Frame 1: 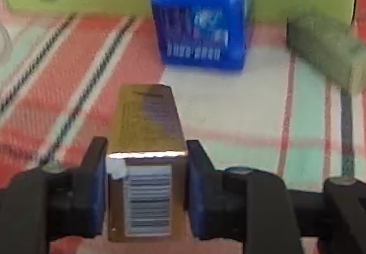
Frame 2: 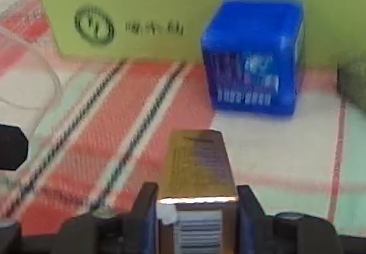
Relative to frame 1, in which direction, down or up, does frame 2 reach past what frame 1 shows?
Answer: up
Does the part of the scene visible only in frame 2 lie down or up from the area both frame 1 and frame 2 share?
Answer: up
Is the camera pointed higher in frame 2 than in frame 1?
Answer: yes
